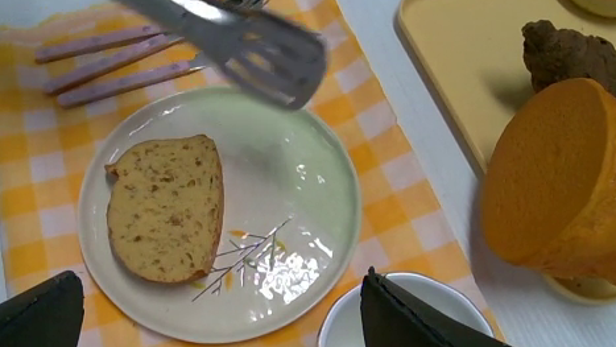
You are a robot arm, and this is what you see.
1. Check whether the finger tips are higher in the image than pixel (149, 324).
yes
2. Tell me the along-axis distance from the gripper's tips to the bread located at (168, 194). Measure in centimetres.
16.7 centimeters
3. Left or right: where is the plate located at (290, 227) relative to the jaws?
right
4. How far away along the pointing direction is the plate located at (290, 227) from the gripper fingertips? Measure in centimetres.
15.7 centimeters
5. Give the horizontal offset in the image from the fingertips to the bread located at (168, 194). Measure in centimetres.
4.8 centimeters left
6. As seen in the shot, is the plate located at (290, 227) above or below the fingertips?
above
